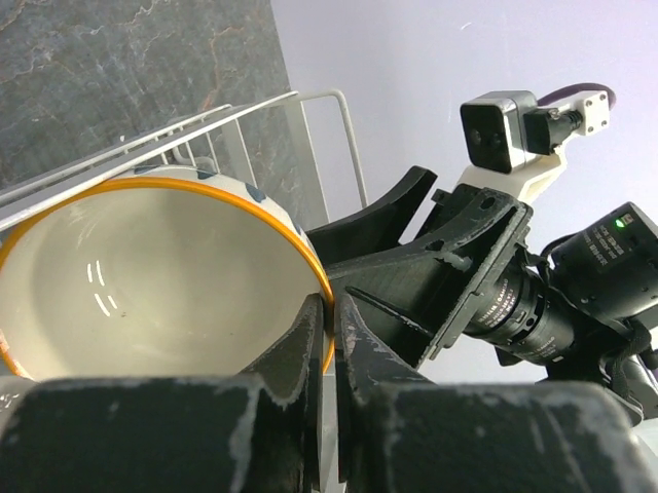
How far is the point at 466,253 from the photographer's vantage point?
194 mm

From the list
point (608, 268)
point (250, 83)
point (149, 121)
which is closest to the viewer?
point (608, 268)

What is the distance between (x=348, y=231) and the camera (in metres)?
0.25

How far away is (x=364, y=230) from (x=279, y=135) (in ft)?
1.05

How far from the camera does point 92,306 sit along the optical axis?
15.6 cm

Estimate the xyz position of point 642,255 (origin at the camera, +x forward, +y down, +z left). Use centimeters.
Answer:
(21.3, 0.5, -16.5)

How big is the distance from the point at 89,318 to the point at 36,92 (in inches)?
5.30

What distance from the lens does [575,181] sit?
0.62 m

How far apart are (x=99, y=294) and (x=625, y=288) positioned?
26.4cm

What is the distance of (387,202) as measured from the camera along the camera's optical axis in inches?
10.10

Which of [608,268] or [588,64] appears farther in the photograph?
[588,64]

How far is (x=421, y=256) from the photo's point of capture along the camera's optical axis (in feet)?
0.62

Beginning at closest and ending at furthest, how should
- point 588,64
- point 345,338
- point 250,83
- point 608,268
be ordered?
point 345,338 < point 608,268 < point 250,83 < point 588,64

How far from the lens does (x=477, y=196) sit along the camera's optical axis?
20.1cm

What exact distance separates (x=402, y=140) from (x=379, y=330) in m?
0.49

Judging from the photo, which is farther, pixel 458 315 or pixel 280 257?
pixel 458 315

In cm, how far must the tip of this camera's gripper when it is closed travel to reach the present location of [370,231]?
11.2

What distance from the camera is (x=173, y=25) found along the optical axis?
32.7 cm

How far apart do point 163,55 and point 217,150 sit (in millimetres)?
91

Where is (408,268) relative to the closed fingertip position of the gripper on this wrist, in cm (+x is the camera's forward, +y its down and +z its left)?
(4.4, -0.8, -3.8)

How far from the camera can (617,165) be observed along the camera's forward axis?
23.44 inches

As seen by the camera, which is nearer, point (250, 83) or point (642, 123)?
point (250, 83)

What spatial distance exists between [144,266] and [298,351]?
0.329 feet

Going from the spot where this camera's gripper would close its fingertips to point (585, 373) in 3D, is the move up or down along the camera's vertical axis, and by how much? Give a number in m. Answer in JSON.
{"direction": "down", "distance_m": 0.064}

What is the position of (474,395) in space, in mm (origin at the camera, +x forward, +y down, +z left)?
(33, 12, -11)

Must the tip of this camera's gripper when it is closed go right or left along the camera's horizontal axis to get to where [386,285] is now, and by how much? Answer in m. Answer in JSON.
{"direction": "right", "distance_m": 0.027}

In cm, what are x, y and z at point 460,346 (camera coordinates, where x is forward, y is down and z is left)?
(76.1, 19.2, -23.7)
